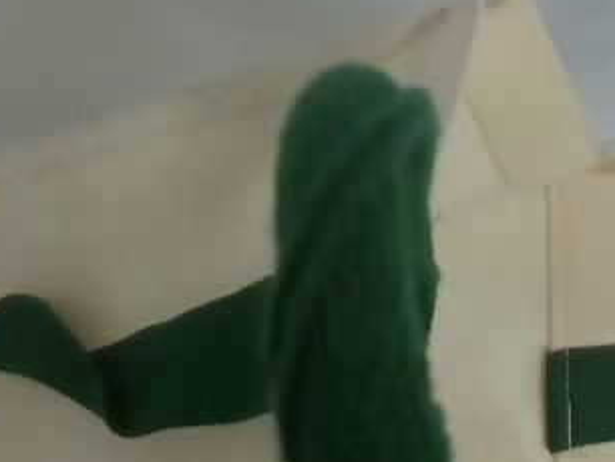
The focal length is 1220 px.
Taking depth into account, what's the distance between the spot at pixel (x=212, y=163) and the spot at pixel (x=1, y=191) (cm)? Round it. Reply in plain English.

The spot at pixel (x=212, y=163) and the spot at pixel (x=1, y=191) sit about 8cm from each other.

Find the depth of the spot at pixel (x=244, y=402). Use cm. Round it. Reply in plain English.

The depth of the spot at pixel (x=244, y=402) is 44cm.

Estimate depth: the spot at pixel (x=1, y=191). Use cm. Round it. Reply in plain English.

The spot at pixel (x=1, y=191) appears at a camera distance of 49cm.

